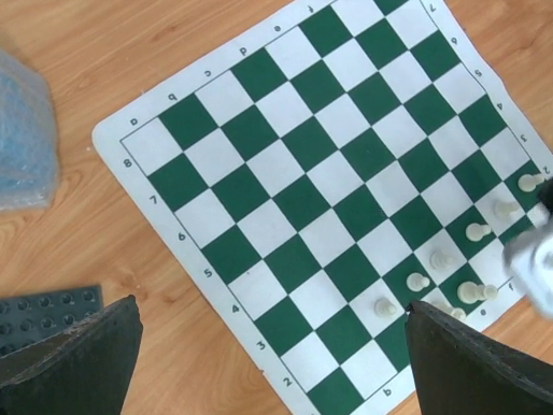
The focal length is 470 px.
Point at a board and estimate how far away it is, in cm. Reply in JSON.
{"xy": [311, 160], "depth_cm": 40.2}
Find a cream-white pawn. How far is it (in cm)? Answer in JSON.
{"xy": [415, 282], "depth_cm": 40.3}
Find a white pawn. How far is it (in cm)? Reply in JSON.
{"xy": [529, 180], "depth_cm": 42.6}
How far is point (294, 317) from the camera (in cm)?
39.0
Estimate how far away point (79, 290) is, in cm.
36.0
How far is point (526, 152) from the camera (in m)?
0.431
